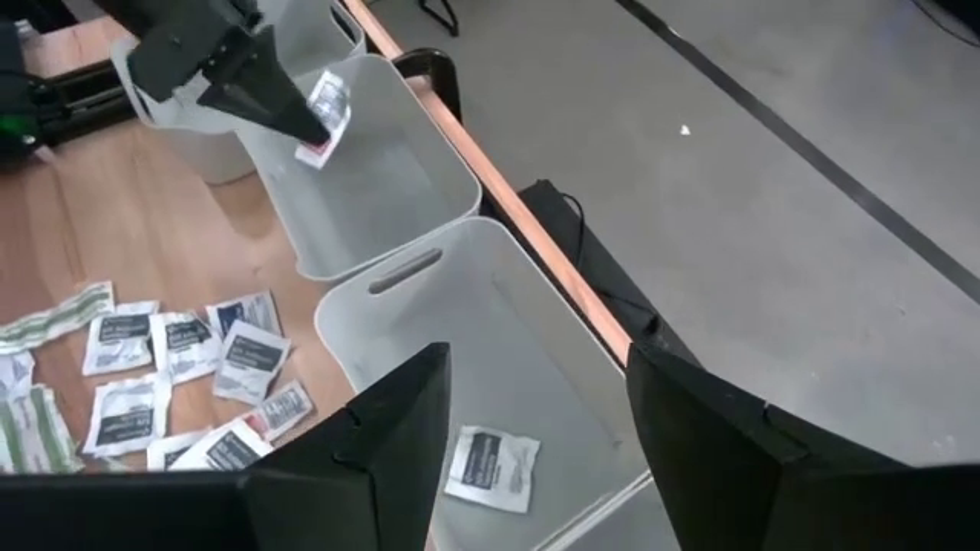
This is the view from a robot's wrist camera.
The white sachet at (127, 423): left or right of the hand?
Left
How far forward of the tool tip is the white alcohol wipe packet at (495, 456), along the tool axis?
About 17.5 centimetres
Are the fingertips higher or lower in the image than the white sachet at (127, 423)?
Higher
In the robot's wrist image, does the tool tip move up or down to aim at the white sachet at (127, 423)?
Down
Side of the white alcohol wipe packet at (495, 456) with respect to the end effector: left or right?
Left
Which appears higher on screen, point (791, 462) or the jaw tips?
The jaw tips
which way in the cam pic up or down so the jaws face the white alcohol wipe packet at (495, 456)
Down
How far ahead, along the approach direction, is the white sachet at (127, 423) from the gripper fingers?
About 19.3 centimetres
